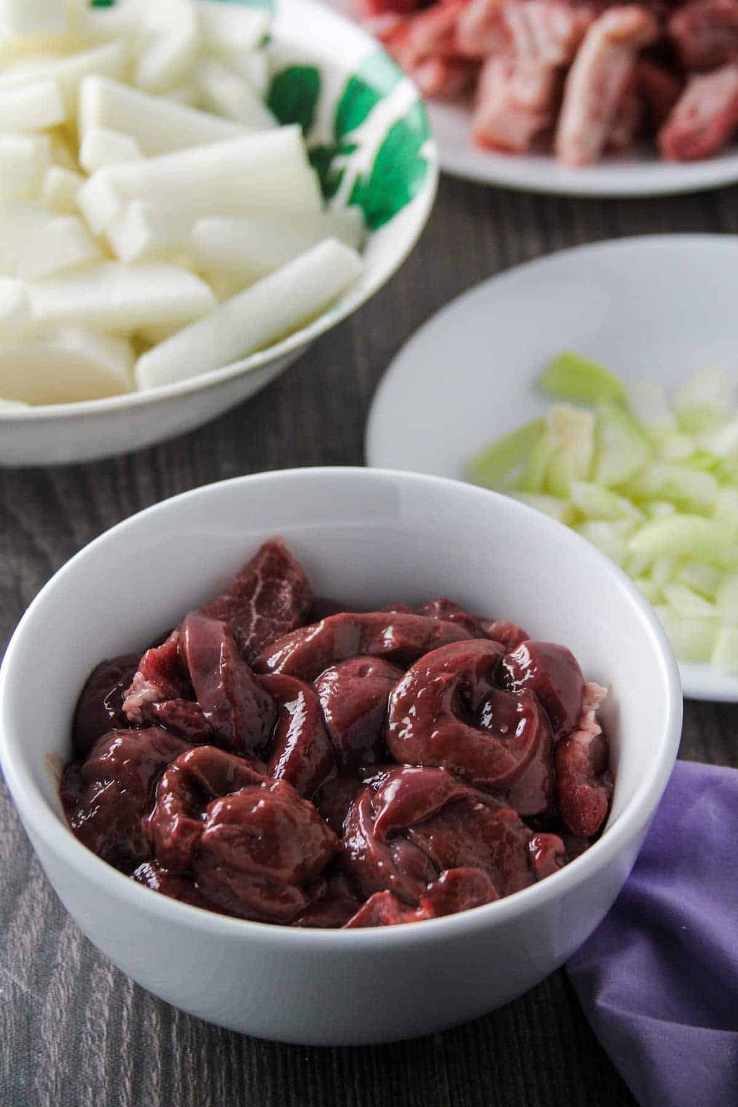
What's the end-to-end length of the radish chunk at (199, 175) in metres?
0.065 metres
